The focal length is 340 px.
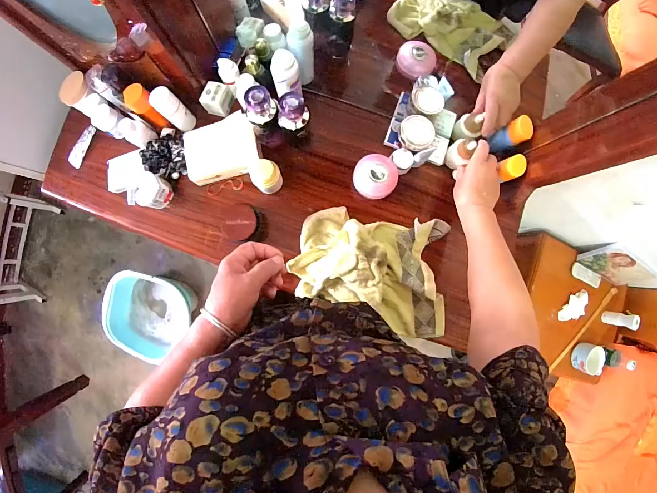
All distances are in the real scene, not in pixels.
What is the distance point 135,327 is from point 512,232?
53.70 inches

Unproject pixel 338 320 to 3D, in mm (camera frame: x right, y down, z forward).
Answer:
(10, 75, 342)

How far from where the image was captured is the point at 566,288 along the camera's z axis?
0.884 metres

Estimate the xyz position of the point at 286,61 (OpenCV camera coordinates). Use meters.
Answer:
(-0.065, -0.283, 0.468)

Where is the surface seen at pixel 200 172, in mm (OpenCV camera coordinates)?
(-226, -133, 569)

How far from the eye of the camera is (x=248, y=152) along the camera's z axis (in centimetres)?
56.2

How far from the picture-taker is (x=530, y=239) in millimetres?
874

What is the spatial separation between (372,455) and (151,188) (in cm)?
55.4

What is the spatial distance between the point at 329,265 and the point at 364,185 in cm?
15.0

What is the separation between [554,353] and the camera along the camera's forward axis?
2.887ft

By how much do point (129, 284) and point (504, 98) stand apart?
1.408 metres

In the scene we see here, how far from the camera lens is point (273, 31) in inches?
21.09

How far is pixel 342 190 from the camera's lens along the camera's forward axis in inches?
25.81

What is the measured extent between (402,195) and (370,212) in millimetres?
71

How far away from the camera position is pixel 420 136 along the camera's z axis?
0.567 m

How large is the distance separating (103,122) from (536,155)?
801 mm

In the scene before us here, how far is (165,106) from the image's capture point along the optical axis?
0.512m

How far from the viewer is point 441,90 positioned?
0.561 meters
